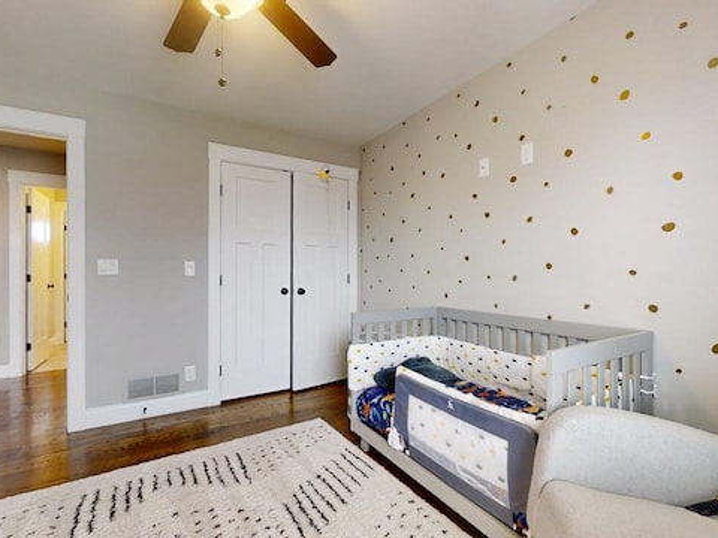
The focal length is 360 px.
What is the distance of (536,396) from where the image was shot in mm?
1878

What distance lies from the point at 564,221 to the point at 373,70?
148 centimetres

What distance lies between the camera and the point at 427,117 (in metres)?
2.78

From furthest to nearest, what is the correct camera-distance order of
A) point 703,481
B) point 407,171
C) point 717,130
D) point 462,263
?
1. point 407,171
2. point 462,263
3. point 717,130
4. point 703,481

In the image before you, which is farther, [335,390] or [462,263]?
[335,390]

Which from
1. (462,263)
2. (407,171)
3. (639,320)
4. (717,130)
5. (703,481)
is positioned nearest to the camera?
(703,481)

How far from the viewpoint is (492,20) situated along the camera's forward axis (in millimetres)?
1806

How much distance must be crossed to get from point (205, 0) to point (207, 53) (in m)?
0.89

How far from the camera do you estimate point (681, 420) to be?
4.66 ft

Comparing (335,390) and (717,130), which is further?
(335,390)

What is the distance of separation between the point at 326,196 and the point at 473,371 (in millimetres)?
2109

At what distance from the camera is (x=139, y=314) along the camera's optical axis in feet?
9.04

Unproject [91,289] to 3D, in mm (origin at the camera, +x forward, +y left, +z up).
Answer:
(2602, 1862, -142)

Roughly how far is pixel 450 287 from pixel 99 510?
7.41 feet

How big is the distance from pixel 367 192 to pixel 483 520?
282cm

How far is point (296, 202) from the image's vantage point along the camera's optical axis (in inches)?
132

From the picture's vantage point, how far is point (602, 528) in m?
0.86

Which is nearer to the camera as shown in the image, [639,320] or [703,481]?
[703,481]

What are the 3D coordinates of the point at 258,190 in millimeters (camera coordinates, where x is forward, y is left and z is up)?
(3189, 874, 689)

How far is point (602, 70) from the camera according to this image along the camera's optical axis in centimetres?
166

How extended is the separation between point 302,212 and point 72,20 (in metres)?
1.92

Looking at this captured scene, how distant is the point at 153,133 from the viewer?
9.11 feet

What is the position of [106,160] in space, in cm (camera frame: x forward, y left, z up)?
(264, 178, 77)
